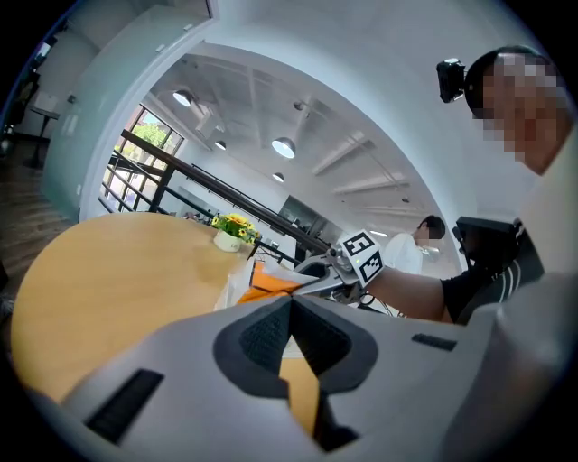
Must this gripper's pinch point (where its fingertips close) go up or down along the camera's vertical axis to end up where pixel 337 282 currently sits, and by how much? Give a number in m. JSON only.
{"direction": "down", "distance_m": 0.044}

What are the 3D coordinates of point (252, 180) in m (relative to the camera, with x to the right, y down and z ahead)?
(-1.482, -2.086, 5.339)

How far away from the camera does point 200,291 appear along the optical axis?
0.928ft

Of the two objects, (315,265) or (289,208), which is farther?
(289,208)

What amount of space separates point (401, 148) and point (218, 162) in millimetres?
5835

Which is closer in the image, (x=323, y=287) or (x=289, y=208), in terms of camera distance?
(x=323, y=287)

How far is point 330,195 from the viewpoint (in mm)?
5227

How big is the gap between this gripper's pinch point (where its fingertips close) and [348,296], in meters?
0.202

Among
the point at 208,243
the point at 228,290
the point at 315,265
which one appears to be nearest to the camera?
the point at 228,290

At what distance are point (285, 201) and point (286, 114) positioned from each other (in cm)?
338.7

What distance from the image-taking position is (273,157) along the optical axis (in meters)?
4.807

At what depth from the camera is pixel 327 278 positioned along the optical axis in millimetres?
244

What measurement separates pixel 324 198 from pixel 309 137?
255.3cm

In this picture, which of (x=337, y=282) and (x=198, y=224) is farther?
(x=198, y=224)

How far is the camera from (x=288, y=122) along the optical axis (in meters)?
3.028

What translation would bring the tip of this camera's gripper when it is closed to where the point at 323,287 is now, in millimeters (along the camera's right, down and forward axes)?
(56, 50, 121)

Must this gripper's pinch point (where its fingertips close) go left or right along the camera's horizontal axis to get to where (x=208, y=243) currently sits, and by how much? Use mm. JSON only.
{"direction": "left", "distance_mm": 344}

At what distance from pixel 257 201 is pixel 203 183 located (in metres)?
4.906

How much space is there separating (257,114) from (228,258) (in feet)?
14.036

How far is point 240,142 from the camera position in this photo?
4.572 m

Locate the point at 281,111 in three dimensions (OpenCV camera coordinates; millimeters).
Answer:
(-173, -2940, 2730)

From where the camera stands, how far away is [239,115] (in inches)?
130.23

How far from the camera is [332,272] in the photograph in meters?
0.254

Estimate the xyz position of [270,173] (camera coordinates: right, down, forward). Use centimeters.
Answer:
(-69.4, -220.7, 503.8)

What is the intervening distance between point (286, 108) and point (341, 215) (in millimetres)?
4267

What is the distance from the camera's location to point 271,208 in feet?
18.710

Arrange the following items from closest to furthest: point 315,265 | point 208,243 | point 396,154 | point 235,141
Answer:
point 315,265 → point 208,243 → point 396,154 → point 235,141
